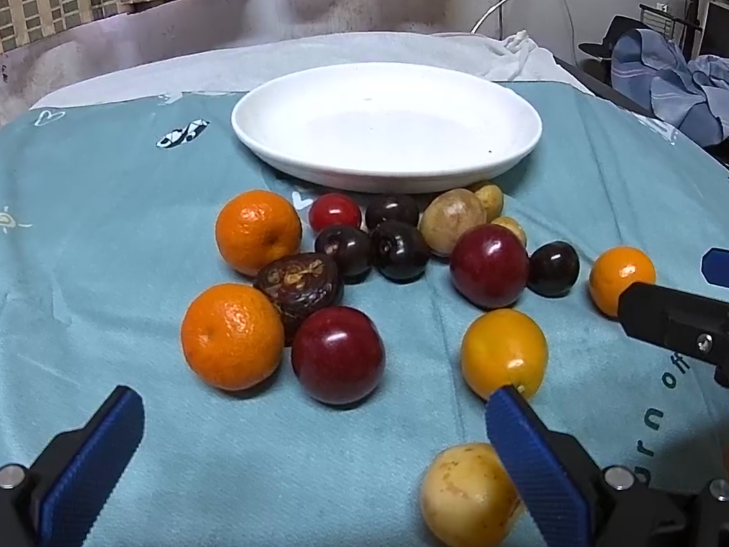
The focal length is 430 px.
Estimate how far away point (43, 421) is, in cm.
16.0
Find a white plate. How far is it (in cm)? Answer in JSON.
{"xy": [353, 127], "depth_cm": 35.8}
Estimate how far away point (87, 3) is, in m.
0.78
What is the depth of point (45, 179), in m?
0.35
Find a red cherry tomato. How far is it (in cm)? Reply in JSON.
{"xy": [334, 207], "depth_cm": 23.8}
